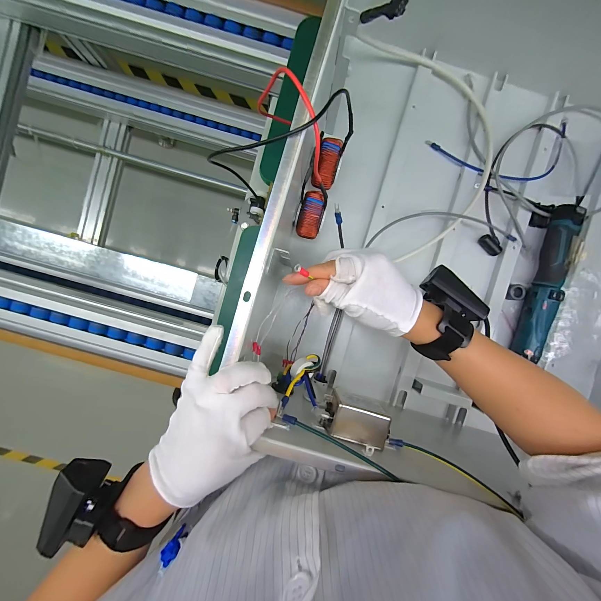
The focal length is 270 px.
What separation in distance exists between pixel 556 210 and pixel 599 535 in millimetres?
480

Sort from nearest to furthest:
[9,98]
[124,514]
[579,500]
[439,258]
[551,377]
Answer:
[579,500] → [124,514] → [551,377] → [439,258] → [9,98]

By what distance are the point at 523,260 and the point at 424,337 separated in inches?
14.35

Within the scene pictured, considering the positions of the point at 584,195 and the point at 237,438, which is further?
the point at 584,195

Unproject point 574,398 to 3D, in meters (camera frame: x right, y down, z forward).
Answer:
(0.254, 0.091, 0.246)

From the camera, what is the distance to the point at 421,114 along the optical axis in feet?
1.52

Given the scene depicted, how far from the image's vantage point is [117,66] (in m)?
0.90

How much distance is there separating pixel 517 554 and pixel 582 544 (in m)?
0.05

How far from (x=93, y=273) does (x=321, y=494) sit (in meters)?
1.03

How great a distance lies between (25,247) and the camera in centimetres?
91.0

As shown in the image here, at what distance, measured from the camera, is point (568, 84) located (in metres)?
0.66

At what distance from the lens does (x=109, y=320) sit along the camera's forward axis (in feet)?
1.74

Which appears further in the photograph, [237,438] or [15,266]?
[15,266]

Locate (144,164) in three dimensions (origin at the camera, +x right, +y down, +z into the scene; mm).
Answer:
(-636, -554, 1086)

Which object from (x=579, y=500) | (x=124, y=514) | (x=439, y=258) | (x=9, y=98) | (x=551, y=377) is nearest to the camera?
(x=579, y=500)

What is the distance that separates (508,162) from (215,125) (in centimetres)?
85.8

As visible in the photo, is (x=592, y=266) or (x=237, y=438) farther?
(x=592, y=266)

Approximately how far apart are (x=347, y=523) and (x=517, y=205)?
1.858ft

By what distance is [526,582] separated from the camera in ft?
0.53

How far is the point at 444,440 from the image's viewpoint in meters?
0.49

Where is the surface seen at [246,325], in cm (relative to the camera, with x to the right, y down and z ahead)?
(-5.0, 2.3, 24.8)

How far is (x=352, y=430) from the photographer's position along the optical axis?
0.956 feet

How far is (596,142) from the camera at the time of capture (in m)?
0.50
